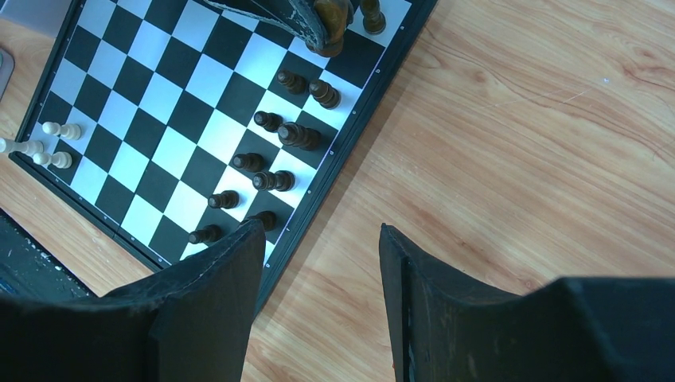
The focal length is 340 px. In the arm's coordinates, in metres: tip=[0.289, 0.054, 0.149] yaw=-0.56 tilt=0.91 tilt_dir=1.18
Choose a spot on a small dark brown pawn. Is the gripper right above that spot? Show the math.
Small dark brown pawn: pixel (324, 93)
Spot straight below the gripper: (364, 213)
Gap right in the image: about -0.021 m
Gap up in the image: about 0.087 m
Image right, in the arm's axes = (cos(yaw), sin(yaw)) = (cos(-0.56), sin(-0.56)) = (0.847, -0.531)
Image up, in the arm's axes = (-sin(yaw), cos(yaw)) = (0.531, 0.847)
Move = gap right * image right + gap up * image up = -0.021 * (0.847, -0.531) + 0.087 * (0.531, 0.847) = (0.028, 0.085) m
Goal = tip + move = (0.289, 0.054) + (0.028, 0.085) = (0.317, 0.139) m
Length of the move = sqrt(0.028^2 + 0.085^2) = 0.089 m
Lined up (within 0.02 m)? 0.089 >= 0.02, so no
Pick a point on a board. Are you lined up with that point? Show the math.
Board: pixel (162, 68)
Spot straight below the gripper: (364, 213)
Gap right in the image: about -0.178 m
Gap up in the image: about 0.130 m
Image right, in the arm's axes = (cos(yaw), sin(yaw)) = (cos(-0.56), sin(-0.56)) = (0.847, -0.531)
Image up, in the arm's axes = (-sin(yaw), cos(yaw)) = (0.531, 0.847)
Move = gap right * image right + gap up * image up = -0.178 * (0.847, -0.531) + 0.130 * (0.531, 0.847) = (-0.082, 0.205) m
Goal = tip + move = (0.289, 0.054) + (-0.082, 0.205) = (0.207, 0.259) m
Length of the move = sqrt((-0.082)^2 + 0.205^2) = 0.221 m
Lined up (within 0.02 m)? 0.221 >= 0.02, so no
